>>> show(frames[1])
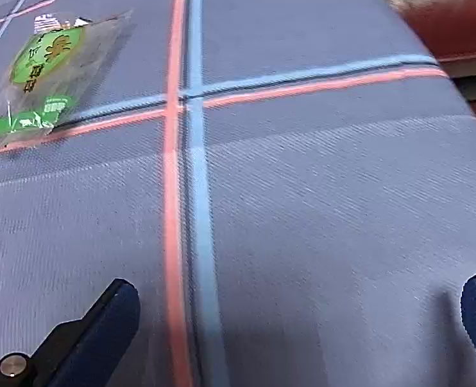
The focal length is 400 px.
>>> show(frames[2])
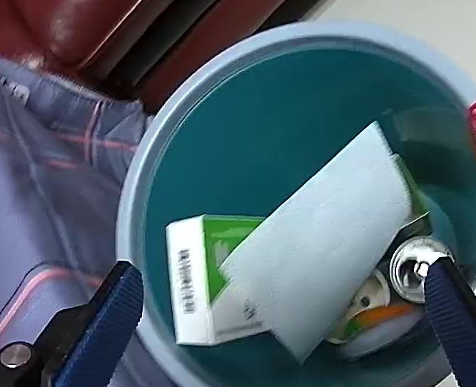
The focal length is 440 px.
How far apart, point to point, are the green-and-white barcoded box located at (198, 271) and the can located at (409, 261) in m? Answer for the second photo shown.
It's about 0.167 metres.
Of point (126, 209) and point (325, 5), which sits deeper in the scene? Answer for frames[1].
Point (325, 5) is farther.
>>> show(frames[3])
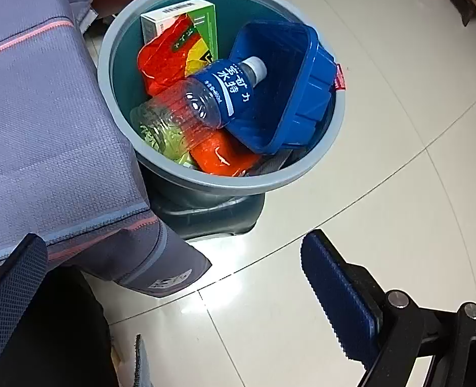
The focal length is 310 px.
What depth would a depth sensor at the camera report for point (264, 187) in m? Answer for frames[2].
Close to 0.361 metres.
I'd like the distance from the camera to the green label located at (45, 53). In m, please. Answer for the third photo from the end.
It's about 0.186 metres away.
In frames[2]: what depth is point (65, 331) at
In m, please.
Estimated at 0.087 metres.
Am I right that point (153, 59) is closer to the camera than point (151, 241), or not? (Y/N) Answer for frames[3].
N.
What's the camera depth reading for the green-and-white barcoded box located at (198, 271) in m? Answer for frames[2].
I'd say 0.242 metres.
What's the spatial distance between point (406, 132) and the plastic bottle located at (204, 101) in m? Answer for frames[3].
Roughly 0.801 metres in a straight line.
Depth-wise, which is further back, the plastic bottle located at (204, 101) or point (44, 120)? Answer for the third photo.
The plastic bottle located at (204, 101).
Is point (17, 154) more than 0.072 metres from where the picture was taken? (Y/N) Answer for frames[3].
Y.
